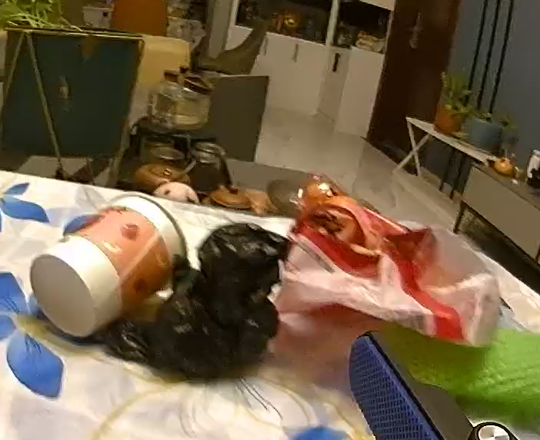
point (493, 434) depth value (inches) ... 2.9
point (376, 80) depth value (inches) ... 174.6
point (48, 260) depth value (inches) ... 9.3
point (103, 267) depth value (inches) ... 9.5
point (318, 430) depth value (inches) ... 9.2
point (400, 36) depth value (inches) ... 161.7
